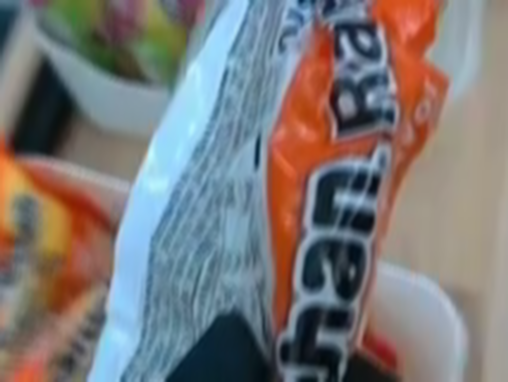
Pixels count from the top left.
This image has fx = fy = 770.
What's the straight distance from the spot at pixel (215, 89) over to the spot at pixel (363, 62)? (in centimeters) 3.6 centimetres
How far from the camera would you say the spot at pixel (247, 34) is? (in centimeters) 12.0 centimetres
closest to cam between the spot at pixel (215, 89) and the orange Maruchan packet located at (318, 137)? the orange Maruchan packet located at (318, 137)
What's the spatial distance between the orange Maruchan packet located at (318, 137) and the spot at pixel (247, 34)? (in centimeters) 3.8 centimetres
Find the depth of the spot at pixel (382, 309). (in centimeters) 30.3 centimetres
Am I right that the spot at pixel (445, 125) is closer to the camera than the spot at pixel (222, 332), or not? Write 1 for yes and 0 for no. 0
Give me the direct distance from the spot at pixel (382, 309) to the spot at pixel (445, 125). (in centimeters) 14.0 centimetres
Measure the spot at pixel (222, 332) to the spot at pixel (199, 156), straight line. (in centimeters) 3.3 centimetres
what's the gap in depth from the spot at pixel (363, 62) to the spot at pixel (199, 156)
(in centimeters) 2.9 centimetres
